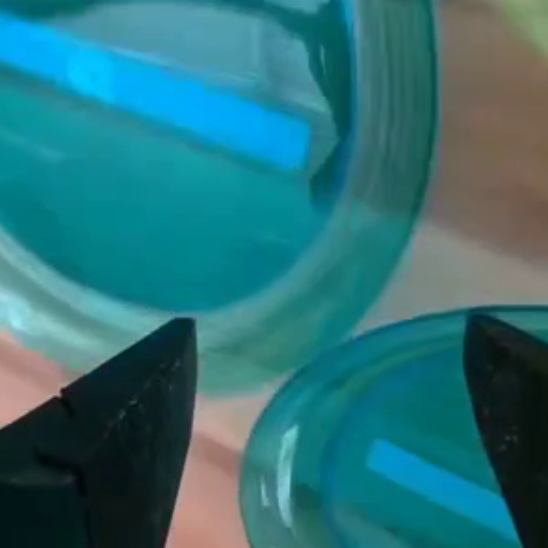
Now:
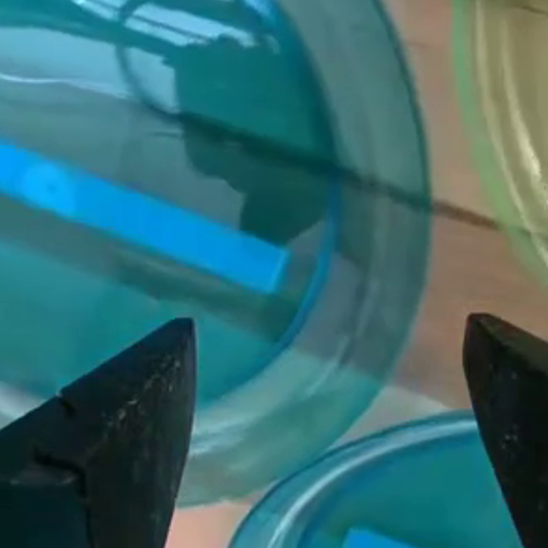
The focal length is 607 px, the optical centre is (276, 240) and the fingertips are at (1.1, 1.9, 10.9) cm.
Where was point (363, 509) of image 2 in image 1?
[390, 409]
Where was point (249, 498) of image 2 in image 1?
[274, 382]
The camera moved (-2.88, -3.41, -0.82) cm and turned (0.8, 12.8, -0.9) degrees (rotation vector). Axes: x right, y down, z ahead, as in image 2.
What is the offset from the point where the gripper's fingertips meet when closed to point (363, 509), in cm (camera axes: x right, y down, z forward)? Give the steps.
Same point in image 1: (390, 409)
Lens distortion: small
Corrected for the turn = (390, 409) rotated by (-0.8, -12.8, 0.9) degrees = (251, 416)
Disparity in x = 251 − 363 = -112 px
Pixels from centre = 251 − 276 = -25 px
Depth = (focal length × move right − pixels from centre × move ahead) / disparity = (607 × (-2.88) − (-25) × (-0.82)) / (-112) = (-1748.16 − 20.5) / (-112) = -1768.66 / (-112) = 15.8 cm
Right of the camera = (x − centre x) × depth / focal length = (363 − 276) × 15.8 / 607 = 2.3 cm
Down from the camera = (y − centre y) × depth / focal length = (509 − 240) × 15.8 / 607 = 7.0 cm
Offset = (right, down, depth) − fingertips = (2.3, 7.0, 15.8) − (1.1, 1.9, 10.9) = (1.2, 5.1, 4.9) cm
Between the fingers? no
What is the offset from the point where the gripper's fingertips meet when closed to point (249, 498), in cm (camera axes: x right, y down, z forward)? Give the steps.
Same point in image 1: (274, 382)
Lens distortion: small
Corrected for the turn = (274, 382) rotated by (-0.8, -12.8, 0.9) degrees = (133, 394)
Disparity in x = 133 − 249 = -116 px
Pixels from centre = 133 − 276 = -143 px
Depth = (focal length × move right − pixels from centre × move ahead) / disparity = (607 × (-2.88) − (-143) × (-0.82)) / (-116) = (-1748.16 − 117.26) / (-116) = -1865.42 / (-116) = 16.1 cm
Right of the camera = (x − centre x) × depth / focal length = (249 − 276) × 16.1 / 607 = -0.7 cm
Down from the camera = (y − centre y) × depth / focal length = (498 − 240) × 16.1 / 607 = 6.8 cm
Offset = (right, down, depth) − fingertips = (-0.7, 6.8, 16.1) − (1.1, 1.9, 10.9) = (-1.8, 4.9, 5.2) cm
Between the fingers? no
